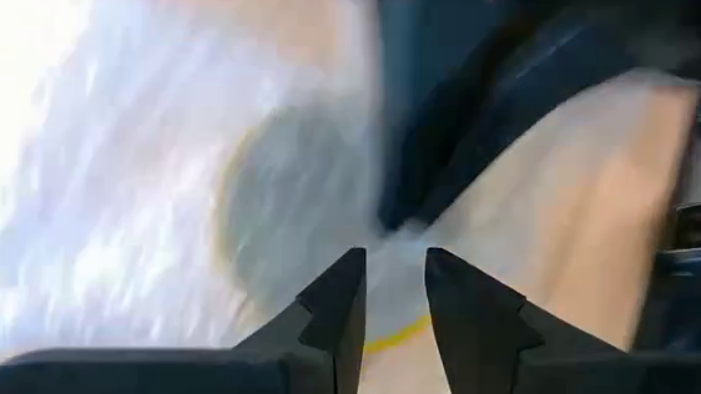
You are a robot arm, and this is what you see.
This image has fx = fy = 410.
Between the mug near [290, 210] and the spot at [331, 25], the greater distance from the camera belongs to the spot at [331, 25].
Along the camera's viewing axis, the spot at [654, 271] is 302 millimetres out.
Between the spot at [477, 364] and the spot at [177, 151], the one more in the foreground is the spot at [477, 364].
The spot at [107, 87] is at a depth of 227 millimetres.
